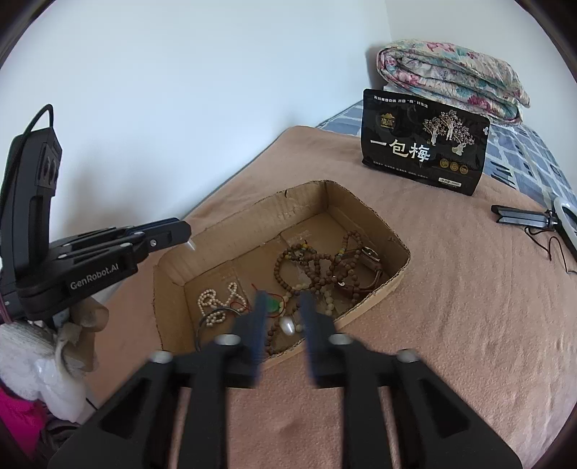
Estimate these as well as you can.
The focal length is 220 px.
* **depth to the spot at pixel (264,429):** 16.2 cm
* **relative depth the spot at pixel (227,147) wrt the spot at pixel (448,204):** 13.8 cm
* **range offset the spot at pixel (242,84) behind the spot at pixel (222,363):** 32.0 cm
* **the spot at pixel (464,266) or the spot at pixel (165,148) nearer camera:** the spot at pixel (464,266)
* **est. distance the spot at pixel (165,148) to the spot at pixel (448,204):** 50.1 cm
